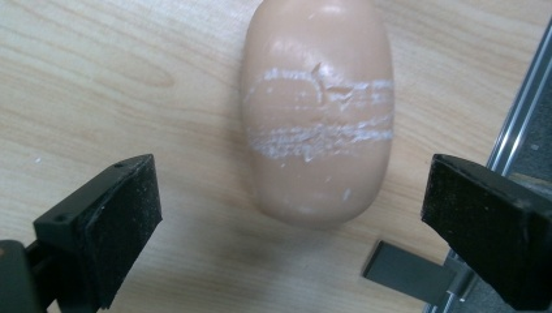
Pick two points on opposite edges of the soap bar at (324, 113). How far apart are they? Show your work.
Actual size ~ 5.5 cm
Edge pixels: (241, 113), (393, 113)
Size in pixels = 393 - 241 = 152 px
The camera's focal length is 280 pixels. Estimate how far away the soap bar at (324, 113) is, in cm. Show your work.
Depth = focal length * actual size / size in pixels = 280 * 5.5 / 152 = 10.1 cm
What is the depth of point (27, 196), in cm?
12.0
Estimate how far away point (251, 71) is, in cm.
9.7
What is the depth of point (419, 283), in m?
0.139
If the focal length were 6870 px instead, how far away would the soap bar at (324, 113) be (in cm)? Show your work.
Depth = focal length * actual size / size in pixels = 6870 * 5.5 / 152 = 248.6 cm
